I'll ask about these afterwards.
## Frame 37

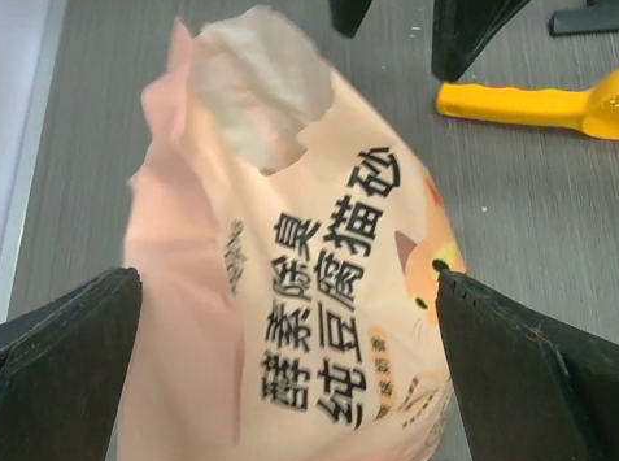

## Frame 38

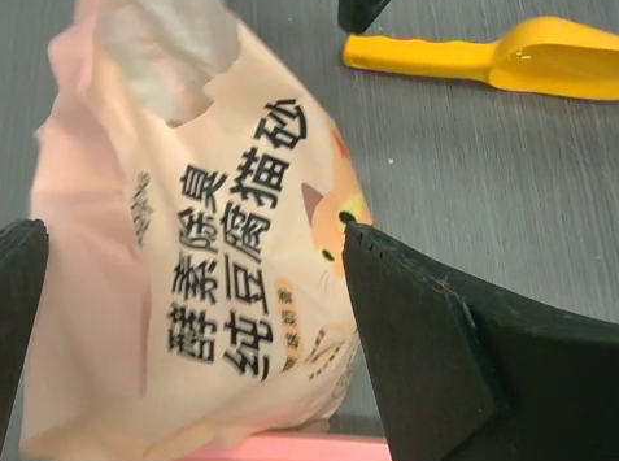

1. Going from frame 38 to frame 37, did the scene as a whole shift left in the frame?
no
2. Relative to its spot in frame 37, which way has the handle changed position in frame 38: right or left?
left
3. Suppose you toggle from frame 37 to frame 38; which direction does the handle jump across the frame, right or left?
left
